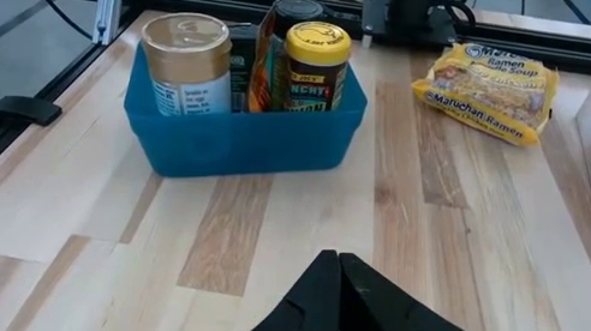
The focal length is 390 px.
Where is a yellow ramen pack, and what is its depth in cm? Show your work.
Position in the image: (490, 86)
Edge pixels: (434, 64), (548, 112)
Size in the image = √((548 - 434)² + (112 - 64)²) = 124 px
True size ≈ 12.7 cm
Distance = focal length · true size / size in the image = 390 · 12.7 / 124 = 39.9 cm
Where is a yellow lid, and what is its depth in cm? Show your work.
Position in the image: (317, 38)
Edge pixels: (286, 43), (350, 43)
Size in the image = 350 - 286 = 64 px
True size ≈ 4.6 cm
Distance = focal length · true size / size in the image = 390 · 4.6 / 64 = 28.0 cm
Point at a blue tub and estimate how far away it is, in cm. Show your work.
Position in the image: (200, 145)
Edge pixels: (126, 109), (354, 131)
Size in the image = √((354 - 126)² + (131 - 109)²) = 229 px
True size ≈ 17.5 cm
Distance = focal length · true size / size in the image = 390 · 17.5 / 229 = 29.8 cm
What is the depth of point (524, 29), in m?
0.554
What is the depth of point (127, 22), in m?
0.505
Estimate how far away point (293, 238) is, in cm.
29.9
